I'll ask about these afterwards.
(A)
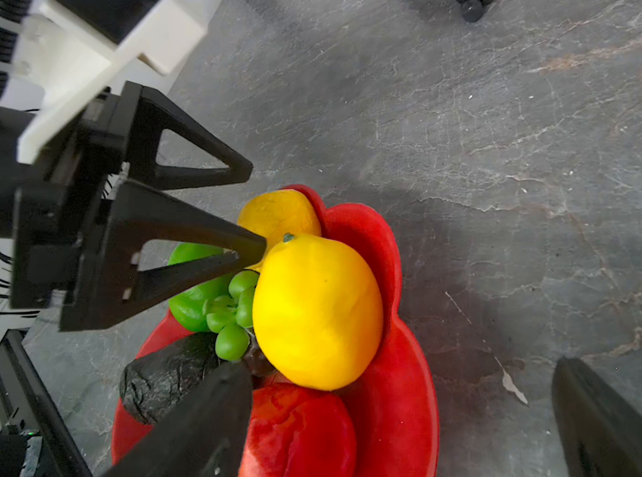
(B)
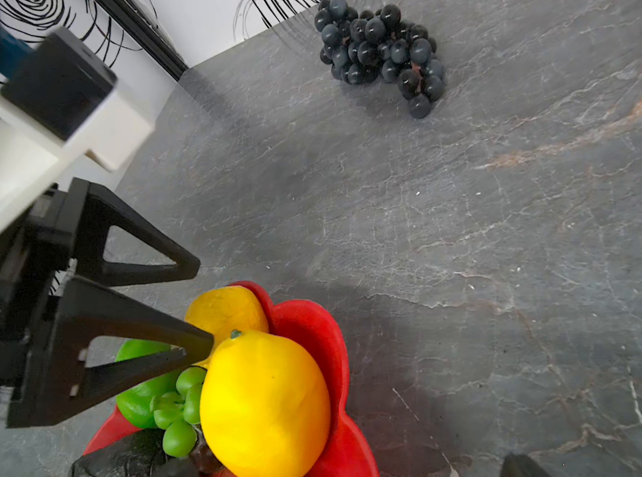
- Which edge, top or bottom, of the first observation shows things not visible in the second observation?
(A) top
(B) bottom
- (B) bottom
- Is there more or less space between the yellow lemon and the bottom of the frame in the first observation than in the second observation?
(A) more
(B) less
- (A) more
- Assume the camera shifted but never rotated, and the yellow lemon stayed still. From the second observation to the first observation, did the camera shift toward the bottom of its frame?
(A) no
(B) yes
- (B) yes
